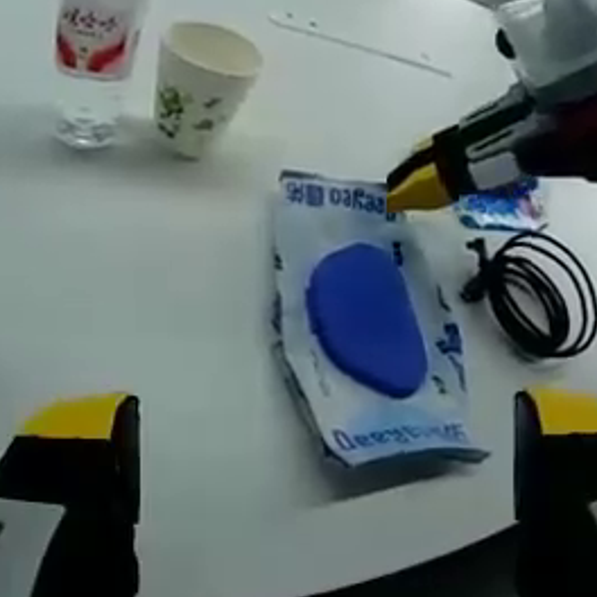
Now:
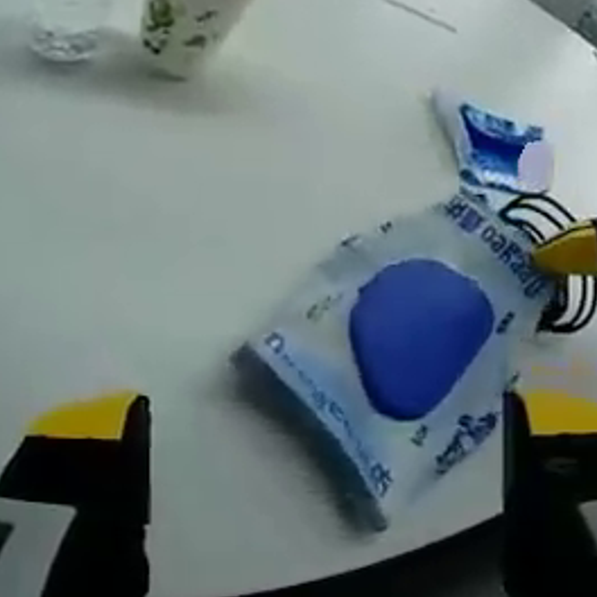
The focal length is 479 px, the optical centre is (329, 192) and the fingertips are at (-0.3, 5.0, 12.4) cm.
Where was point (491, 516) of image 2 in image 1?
[505, 527]
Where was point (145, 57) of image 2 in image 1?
[161, 140]
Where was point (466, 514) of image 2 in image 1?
[479, 524]
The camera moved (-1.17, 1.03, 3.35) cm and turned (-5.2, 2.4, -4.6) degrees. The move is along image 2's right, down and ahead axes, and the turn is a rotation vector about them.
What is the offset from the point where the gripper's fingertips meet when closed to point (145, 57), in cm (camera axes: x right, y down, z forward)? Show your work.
Match in image 1: (161, 140)
Lens distortion: too large to triangulate
Depth ≈ 28.4 cm
Right of the camera ≈ -11.8 cm
Down from the camera ≈ -8.7 cm
From the fingertips = (right, down, depth) − fingertips = (-11.8, -8.7, 28.4) − (-0.3, 5.0, 12.4) = (-11.5, -13.7, 16.0) cm
Would the fingertips close on that exact spot? no
